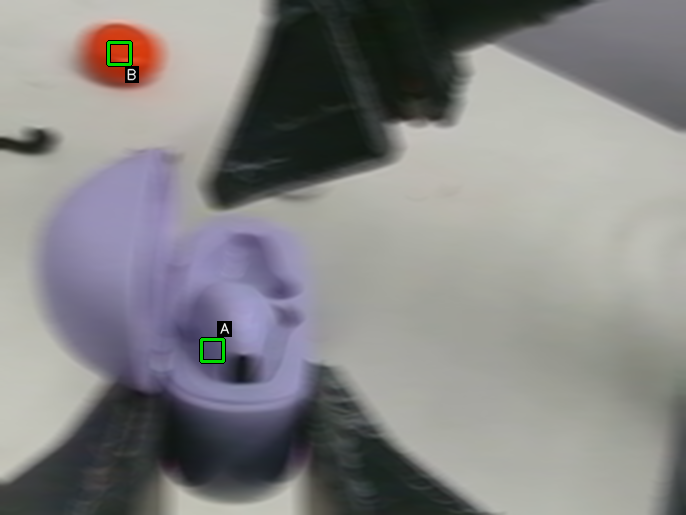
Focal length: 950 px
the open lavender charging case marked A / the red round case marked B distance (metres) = 0.487
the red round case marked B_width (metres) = 0.049
